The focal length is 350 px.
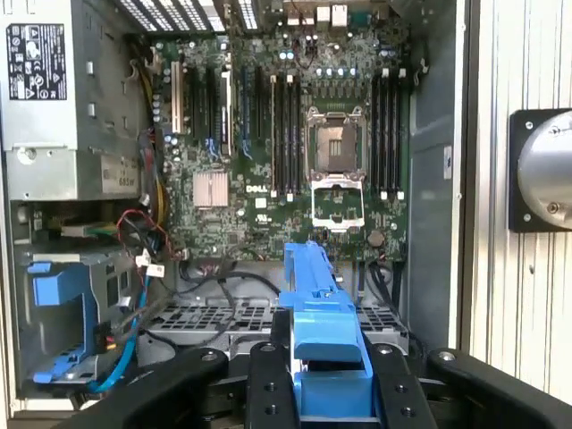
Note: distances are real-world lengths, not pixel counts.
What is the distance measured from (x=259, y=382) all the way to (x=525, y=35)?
55.3cm

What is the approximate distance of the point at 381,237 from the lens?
1.467ft

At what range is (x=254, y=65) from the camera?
0.437 m

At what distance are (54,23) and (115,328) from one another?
286 millimetres

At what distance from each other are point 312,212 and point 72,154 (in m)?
0.251

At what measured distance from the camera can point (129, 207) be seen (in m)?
0.447

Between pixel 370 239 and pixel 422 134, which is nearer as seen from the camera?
pixel 422 134

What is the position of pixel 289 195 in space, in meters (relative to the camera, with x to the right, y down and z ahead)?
(0.002, -0.026, 0.433)

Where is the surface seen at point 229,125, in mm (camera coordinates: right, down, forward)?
(-63, -97, 374)

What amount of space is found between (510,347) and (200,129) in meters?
0.515

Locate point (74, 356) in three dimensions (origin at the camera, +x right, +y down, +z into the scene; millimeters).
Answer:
(-222, 146, 361)

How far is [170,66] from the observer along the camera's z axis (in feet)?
1.437

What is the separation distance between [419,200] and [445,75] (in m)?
0.140

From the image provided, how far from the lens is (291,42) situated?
0.432 m

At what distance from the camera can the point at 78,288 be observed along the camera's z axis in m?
0.354

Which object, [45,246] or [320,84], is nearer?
[45,246]

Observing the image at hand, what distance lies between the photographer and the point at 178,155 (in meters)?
0.447

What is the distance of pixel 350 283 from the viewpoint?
47.4 cm

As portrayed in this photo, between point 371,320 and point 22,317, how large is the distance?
365mm

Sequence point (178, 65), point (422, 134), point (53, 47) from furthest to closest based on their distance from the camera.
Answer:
point (178, 65) → point (422, 134) → point (53, 47)

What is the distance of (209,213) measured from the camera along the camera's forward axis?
1.489 feet

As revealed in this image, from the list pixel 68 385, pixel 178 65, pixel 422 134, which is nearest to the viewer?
pixel 68 385

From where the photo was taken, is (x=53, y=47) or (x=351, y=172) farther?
(x=351, y=172)
